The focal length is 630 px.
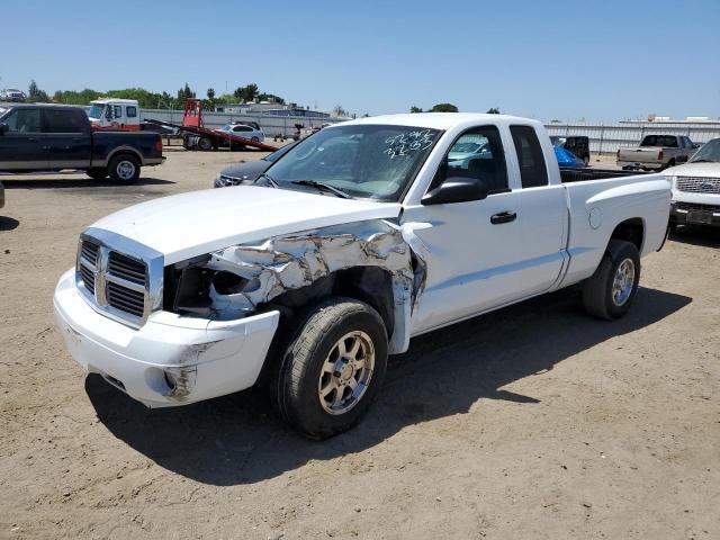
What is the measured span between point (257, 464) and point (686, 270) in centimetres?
741

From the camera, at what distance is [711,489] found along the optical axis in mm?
3369

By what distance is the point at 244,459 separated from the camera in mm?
3432

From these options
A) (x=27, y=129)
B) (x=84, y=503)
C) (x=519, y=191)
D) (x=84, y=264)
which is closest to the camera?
(x=84, y=503)

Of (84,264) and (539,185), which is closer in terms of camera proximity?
(84,264)

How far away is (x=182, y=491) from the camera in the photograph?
3.14 m

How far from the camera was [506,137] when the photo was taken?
4.83 meters

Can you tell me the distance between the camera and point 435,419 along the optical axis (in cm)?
400

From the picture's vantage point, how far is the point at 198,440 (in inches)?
142

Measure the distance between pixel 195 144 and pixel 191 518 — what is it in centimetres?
3249

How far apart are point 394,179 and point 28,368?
2.90 m

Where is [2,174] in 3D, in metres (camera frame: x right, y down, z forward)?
(-9.34, -2.48, 16.41)

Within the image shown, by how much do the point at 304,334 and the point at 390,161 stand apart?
150 centimetres

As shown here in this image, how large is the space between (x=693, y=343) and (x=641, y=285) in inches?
88.5

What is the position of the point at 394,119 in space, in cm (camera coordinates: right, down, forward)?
(26, -115, 480)

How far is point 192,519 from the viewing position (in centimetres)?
293

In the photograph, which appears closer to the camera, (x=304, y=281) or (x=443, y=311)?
(x=304, y=281)

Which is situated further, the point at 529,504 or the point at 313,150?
the point at 313,150

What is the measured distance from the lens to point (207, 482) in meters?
3.23

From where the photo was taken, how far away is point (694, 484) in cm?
341

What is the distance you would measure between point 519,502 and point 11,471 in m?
2.61

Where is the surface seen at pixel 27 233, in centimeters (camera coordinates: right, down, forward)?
(-494, -54, 934)

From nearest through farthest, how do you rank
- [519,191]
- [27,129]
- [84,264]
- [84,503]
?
[84,503]
[84,264]
[519,191]
[27,129]
